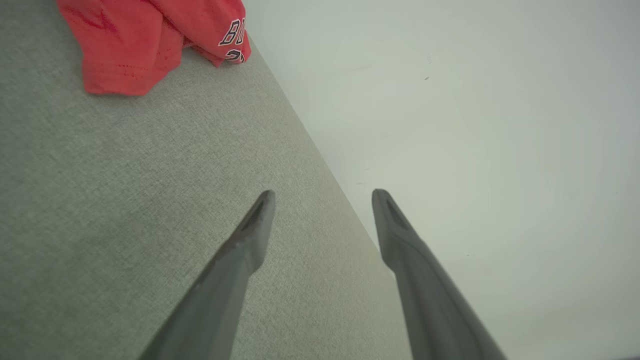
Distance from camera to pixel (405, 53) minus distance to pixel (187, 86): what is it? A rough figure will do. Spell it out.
twenty-nine centimetres
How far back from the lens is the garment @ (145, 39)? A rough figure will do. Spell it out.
fifteen centimetres
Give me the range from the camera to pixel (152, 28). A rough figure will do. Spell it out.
fifteen centimetres
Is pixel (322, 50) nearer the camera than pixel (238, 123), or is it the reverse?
pixel (238, 123)
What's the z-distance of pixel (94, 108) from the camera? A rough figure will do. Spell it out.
fourteen centimetres
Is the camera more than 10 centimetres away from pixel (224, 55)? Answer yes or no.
yes
